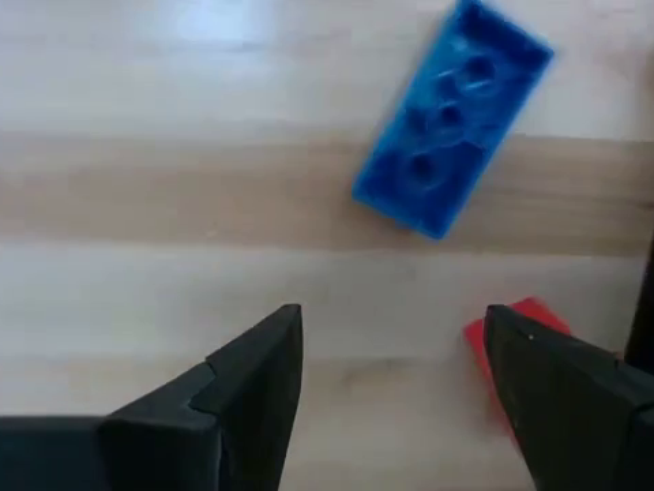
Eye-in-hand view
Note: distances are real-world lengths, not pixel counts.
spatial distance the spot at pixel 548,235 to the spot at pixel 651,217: 41 mm
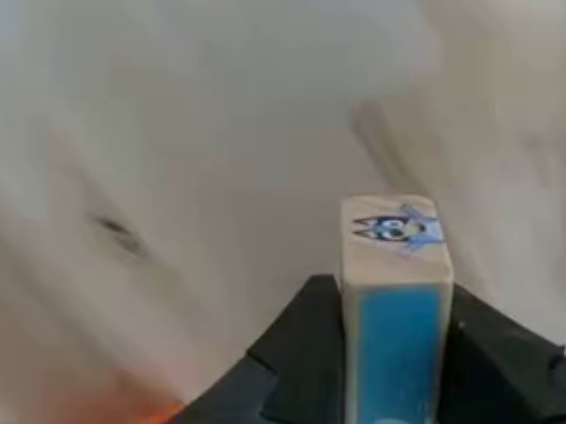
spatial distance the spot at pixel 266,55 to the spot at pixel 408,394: 64 mm
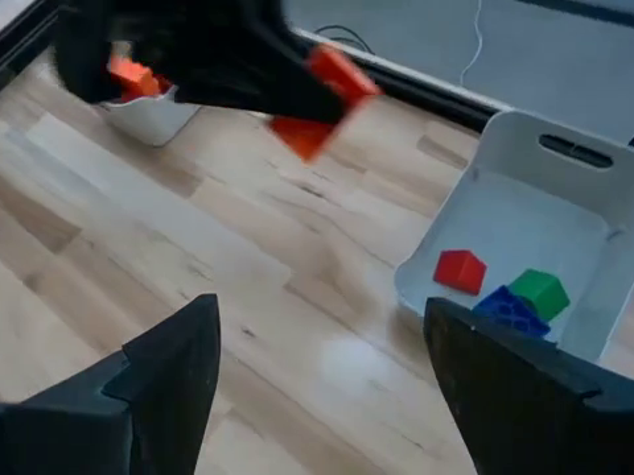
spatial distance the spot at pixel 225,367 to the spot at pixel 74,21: 309 mm
